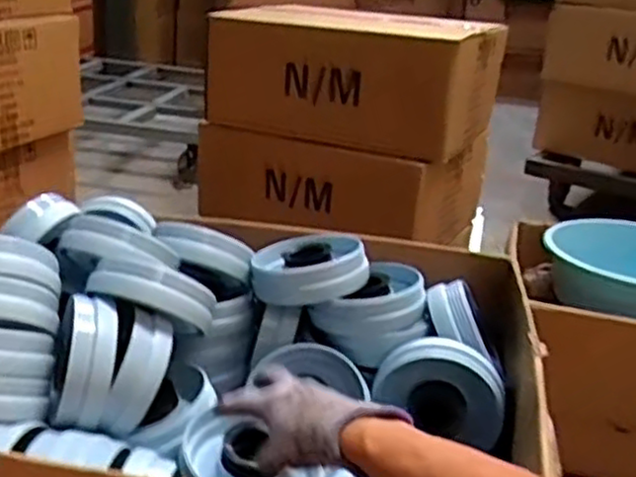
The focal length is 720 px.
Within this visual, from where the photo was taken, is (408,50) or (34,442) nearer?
(34,442)

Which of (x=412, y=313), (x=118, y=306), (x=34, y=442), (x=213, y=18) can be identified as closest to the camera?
(x=34, y=442)

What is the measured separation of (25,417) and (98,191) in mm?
2307

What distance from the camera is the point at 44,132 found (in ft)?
5.23

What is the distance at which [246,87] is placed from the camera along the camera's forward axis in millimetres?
1744

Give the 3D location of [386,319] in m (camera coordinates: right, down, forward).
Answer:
(0.073, 0.088, 0.785)

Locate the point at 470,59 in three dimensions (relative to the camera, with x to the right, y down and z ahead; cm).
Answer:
(33.7, -39.7, 165.1)

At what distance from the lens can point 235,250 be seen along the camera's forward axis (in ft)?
2.76

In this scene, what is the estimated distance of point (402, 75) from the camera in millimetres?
1586

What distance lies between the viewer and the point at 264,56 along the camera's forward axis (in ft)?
5.59

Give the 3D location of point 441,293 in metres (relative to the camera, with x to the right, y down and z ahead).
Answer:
(0.138, 0.062, 0.822)

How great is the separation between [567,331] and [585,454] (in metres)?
0.28

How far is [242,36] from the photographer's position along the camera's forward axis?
5.595 ft

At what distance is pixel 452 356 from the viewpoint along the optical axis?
0.75 m

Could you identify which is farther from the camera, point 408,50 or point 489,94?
point 489,94

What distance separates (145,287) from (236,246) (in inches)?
6.11

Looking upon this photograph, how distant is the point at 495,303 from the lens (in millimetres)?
874

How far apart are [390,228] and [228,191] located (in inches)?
17.87

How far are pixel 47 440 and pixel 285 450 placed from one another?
236 mm

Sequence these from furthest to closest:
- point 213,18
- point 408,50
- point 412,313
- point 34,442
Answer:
point 213,18
point 408,50
point 412,313
point 34,442

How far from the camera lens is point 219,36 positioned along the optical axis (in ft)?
5.67

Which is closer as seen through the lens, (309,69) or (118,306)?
(118,306)

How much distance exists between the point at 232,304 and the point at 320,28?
0.97 m
